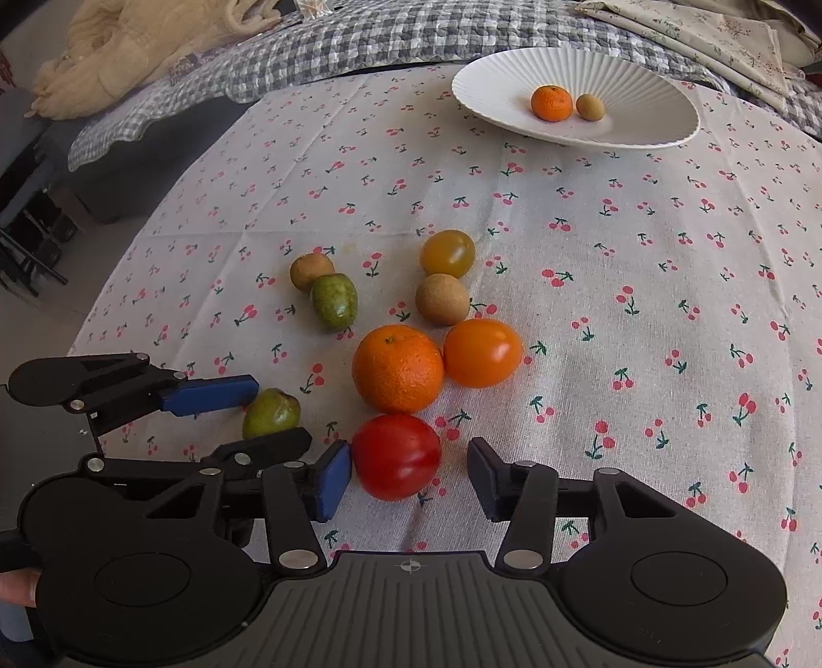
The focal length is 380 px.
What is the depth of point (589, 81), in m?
0.274
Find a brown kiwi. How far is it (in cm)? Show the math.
Position in the image: (441, 299)
Endpoints: (414, 300), (469, 300)
Size in the image = 469 - 414 = 55 px
Physical size ≈ 2.8 cm
Depth = focal length · physical size / size in the image = 380 · 2.8 / 55 = 19.3 cm
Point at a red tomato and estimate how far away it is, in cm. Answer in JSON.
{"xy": [395, 457], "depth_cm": 13.0}
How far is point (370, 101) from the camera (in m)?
0.359
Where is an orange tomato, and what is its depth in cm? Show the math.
Position in the image: (482, 352)
Endpoints: (443, 353), (523, 353)
Size in the image = 523 - 443 = 80 px
Physical size ≈ 3.7 cm
Depth = focal length · physical size / size in the image = 380 · 3.7 / 80 = 17.6 cm
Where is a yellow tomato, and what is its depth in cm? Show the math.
Position in the image: (447, 252)
Endpoints: (420, 250), (475, 256)
Size in the image = √((475 - 420)² + (256 - 250)²) = 55 px
Physical size ≈ 3.1 cm
Depth = focal length · physical size / size in the image = 380 · 3.1 / 55 = 21.4 cm
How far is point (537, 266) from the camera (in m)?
0.208
